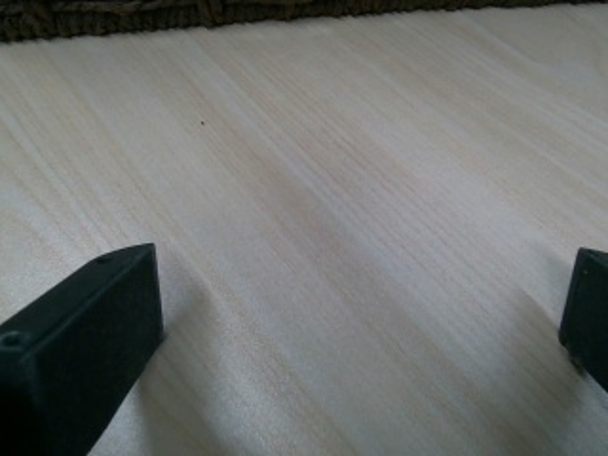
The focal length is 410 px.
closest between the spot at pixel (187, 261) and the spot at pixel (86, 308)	The spot at pixel (86, 308)
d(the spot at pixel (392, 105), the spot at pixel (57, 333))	10.7 cm
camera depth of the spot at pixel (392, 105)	12.8 cm
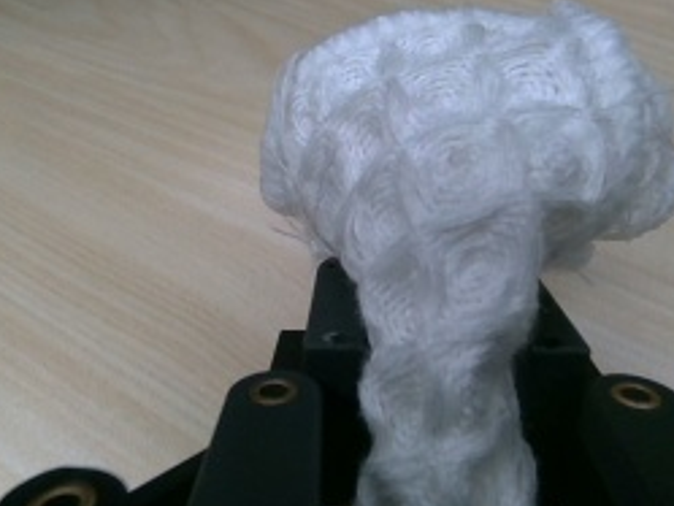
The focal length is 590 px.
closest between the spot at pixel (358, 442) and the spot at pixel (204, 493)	The spot at pixel (204, 493)
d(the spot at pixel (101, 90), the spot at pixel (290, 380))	16.1 cm
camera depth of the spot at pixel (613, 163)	6.9 cm
